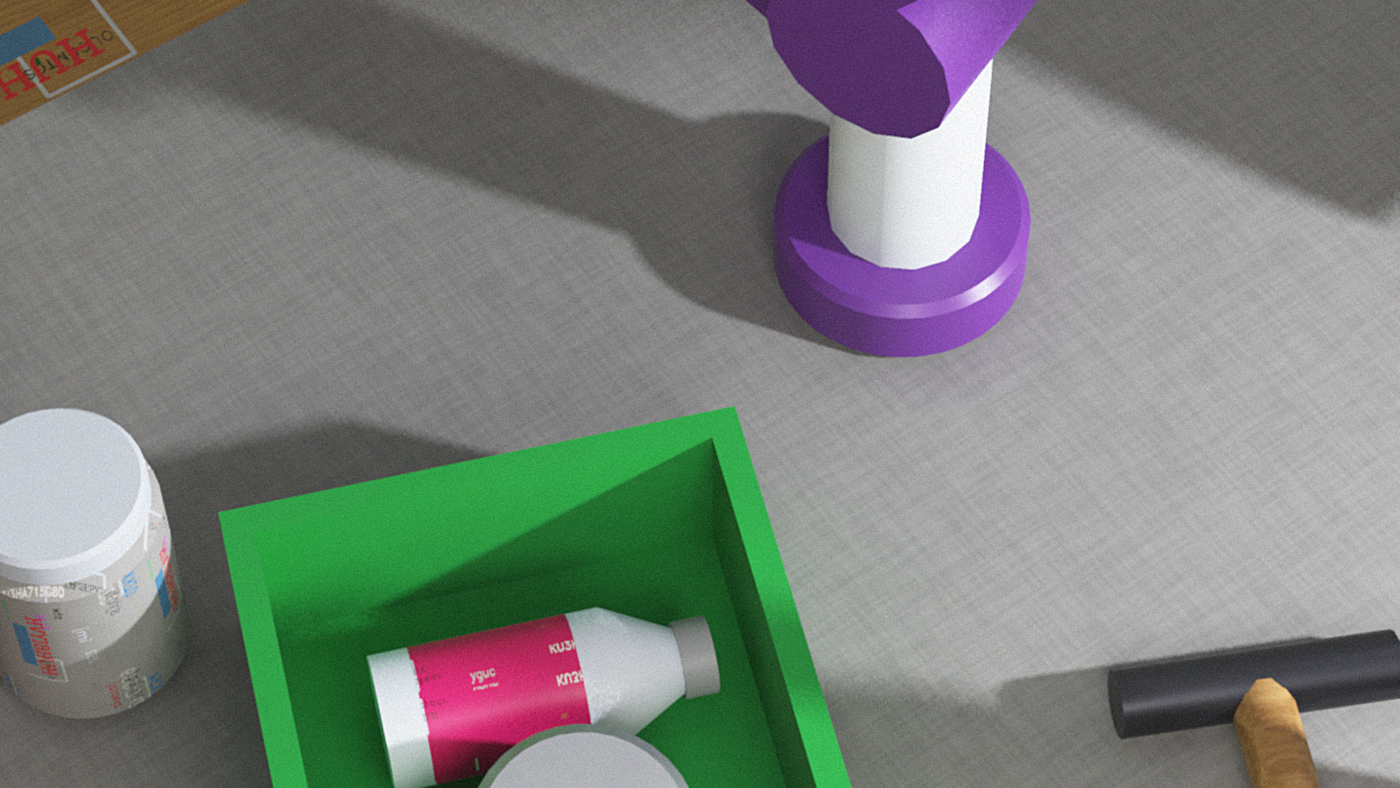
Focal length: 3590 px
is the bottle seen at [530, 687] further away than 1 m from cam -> Yes
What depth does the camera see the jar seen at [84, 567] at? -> Roughly 1.30 m from the viewpoint.
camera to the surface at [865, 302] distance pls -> 1.45 m, roughly.
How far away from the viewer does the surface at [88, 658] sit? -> The surface at [88, 658] sits about 1.34 m away.
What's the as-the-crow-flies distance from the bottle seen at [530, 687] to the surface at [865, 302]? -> Straight line: 0.23 m.
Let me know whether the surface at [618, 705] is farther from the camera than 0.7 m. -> Yes
